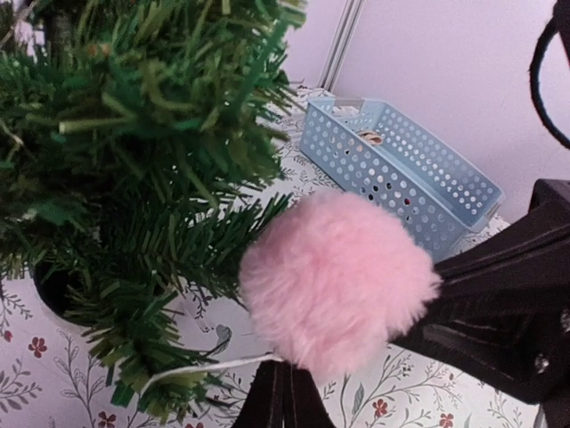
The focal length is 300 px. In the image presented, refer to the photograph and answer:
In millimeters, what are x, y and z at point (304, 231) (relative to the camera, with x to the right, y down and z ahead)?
(5, 5, 73)

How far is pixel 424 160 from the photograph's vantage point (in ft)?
1.641

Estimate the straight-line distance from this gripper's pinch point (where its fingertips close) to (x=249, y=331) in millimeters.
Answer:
150

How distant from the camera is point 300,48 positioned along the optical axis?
2.121 feet

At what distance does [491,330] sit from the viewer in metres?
0.090

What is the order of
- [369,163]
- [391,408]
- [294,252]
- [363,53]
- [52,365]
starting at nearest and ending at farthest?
[294,252], [52,365], [391,408], [369,163], [363,53]

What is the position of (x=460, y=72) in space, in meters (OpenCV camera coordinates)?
(0.384, -0.295, 0.531)

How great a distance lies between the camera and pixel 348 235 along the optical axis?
0.071 m

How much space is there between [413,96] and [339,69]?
226mm

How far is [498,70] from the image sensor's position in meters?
0.470

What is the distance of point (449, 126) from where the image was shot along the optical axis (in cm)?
59.4

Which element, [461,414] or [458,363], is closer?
[458,363]

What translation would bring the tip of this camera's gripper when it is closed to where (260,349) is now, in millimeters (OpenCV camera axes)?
(-18, 59, 131)

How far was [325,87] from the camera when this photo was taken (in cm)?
78.3

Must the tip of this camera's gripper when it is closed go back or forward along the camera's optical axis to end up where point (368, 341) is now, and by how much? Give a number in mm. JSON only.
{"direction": "back", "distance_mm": 24}

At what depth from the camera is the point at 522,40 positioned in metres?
0.407

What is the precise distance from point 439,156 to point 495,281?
47.1 cm

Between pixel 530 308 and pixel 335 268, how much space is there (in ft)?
0.199

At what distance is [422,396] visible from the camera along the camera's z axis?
21.8cm

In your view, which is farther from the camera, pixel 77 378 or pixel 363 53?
pixel 363 53

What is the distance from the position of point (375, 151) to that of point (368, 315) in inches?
12.32

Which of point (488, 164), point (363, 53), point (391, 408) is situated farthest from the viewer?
point (363, 53)

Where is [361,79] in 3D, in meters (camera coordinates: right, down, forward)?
(0.204, -0.337, 0.720)

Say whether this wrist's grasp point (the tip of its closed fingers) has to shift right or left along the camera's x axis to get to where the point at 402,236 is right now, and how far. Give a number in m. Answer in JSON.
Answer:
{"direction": "right", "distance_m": 0.032}

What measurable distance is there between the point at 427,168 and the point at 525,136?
25.1 centimetres

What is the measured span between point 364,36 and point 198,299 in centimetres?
72.3

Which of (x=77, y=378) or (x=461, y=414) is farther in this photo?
(x=461, y=414)
